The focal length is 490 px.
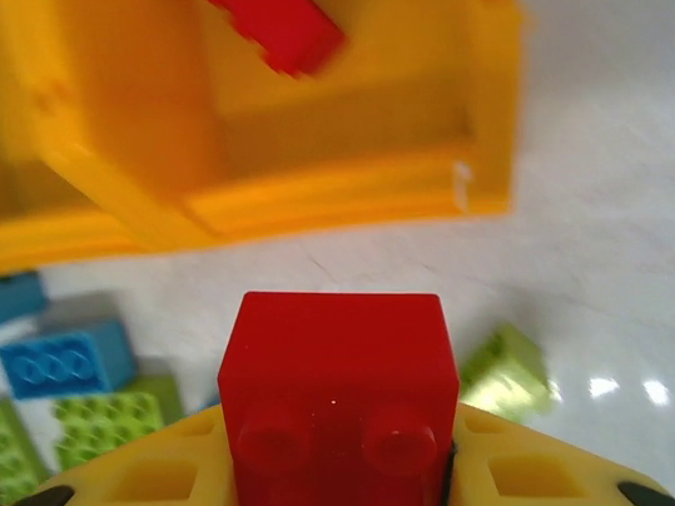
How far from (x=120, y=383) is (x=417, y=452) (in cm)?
21.1

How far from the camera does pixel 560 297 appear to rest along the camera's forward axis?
186mm

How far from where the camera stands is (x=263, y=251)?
0.216 meters

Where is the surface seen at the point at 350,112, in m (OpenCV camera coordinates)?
(0.005, -0.054, 0.188)

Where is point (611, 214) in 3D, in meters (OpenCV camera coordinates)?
(0.097, -0.014, 0.174)

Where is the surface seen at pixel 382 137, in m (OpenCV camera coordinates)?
(0.017, -0.044, 0.187)

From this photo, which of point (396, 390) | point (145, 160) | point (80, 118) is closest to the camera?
point (396, 390)

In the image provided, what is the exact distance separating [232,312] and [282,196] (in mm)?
89

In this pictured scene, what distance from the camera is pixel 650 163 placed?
0.167 m

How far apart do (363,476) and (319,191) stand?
0.100 meters

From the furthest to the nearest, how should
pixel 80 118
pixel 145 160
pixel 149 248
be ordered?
pixel 149 248 → pixel 145 160 → pixel 80 118

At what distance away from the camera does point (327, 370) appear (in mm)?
65

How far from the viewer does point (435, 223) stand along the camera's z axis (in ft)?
0.631

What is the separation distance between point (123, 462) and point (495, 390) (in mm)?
140

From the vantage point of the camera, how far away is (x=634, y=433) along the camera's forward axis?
191 millimetres

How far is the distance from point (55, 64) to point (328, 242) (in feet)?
0.376

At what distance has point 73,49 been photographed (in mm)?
133

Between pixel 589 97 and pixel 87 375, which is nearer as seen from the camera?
pixel 589 97

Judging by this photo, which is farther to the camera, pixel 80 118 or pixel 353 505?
pixel 80 118

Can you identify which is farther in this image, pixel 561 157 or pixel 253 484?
pixel 561 157

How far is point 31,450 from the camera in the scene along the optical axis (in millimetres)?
286

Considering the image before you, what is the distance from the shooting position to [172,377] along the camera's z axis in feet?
0.804

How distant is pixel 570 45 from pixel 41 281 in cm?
26.5
